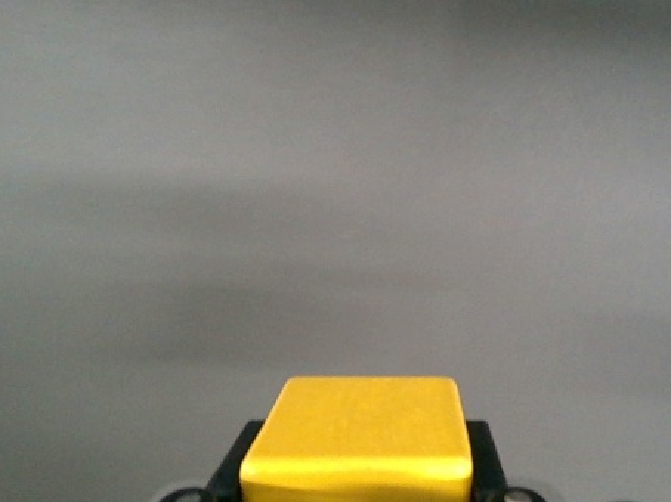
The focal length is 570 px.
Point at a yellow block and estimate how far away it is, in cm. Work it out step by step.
Position in the image: (356, 468)
Opposite edges: (244, 493), (469, 493)
Apparent span = 469 - 244 = 225 px
Physical span: about 5.0 cm
Distance from the camera = focal length * physical span / apparent span = 570 * 5.0 / 225 = 12.7 cm
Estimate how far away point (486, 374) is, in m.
0.405
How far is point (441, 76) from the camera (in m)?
0.351
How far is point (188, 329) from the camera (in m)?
0.403
